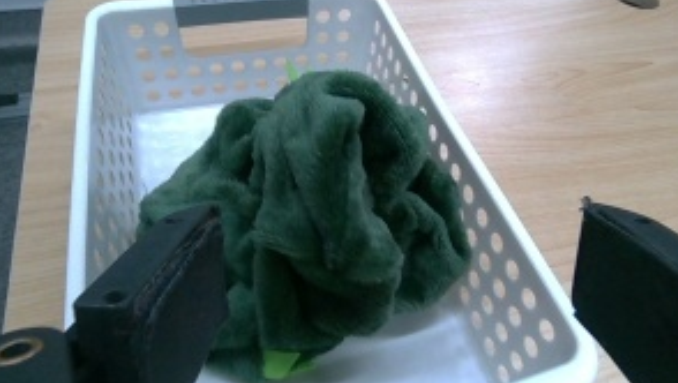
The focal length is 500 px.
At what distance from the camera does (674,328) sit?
72 millimetres

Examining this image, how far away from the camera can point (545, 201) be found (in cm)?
31.5

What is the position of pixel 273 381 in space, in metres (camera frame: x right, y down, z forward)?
(-0.030, 0.087, 0.227)

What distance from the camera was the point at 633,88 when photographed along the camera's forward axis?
1.317ft

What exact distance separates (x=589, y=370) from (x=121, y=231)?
20.5 centimetres

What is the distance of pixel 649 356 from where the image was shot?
7.8 cm

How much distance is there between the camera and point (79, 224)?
7.47 inches

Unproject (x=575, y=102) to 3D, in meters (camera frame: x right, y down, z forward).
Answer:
(0.182, -0.068, 0.382)

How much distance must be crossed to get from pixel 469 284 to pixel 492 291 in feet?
0.07

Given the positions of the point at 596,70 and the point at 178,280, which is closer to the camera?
the point at 178,280

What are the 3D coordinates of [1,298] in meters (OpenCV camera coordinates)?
(-0.588, 0.187, 0.871)

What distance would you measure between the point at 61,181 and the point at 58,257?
0.182ft

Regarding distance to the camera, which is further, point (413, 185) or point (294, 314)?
point (413, 185)

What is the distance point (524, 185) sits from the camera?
12.69 inches

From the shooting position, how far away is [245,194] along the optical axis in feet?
0.73

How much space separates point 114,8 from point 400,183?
0.20m

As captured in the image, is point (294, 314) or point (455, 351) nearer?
point (294, 314)

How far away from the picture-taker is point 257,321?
0.20 meters

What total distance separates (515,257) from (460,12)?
0.32 meters

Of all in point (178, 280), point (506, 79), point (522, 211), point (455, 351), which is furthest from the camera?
point (506, 79)

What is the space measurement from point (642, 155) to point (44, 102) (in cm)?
41.4

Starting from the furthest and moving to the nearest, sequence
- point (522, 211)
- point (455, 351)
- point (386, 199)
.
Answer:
point (522, 211)
point (455, 351)
point (386, 199)

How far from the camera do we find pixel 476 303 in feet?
0.78
